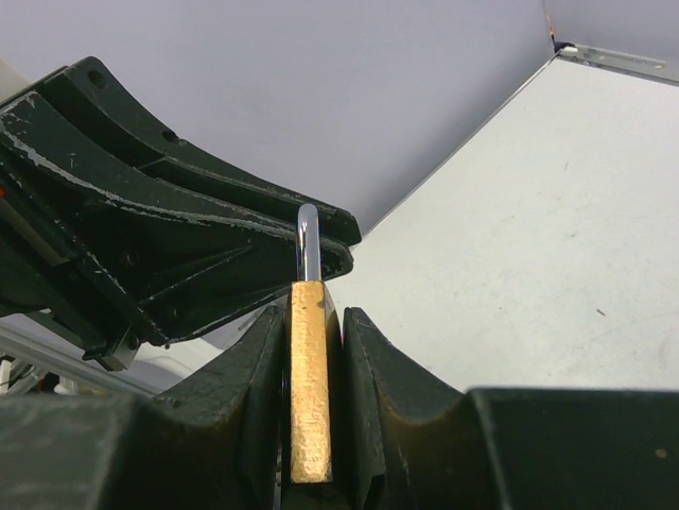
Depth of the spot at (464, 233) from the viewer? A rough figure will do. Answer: The depth is 75 centimetres.
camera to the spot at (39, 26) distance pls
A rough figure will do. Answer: Depth: 51 centimetres.
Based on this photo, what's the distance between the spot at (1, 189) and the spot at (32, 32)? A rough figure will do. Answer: Somewhere around 52 centimetres.
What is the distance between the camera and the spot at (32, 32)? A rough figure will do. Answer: I'd estimate 51 centimetres.
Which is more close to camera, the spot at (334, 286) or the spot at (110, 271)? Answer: It looks like the spot at (110, 271) is nearer.
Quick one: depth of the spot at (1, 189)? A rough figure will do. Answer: About 13 centimetres.
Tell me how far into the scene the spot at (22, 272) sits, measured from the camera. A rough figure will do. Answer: Somewhere near 14 centimetres.
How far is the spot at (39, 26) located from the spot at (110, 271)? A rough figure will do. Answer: roughly 53 centimetres
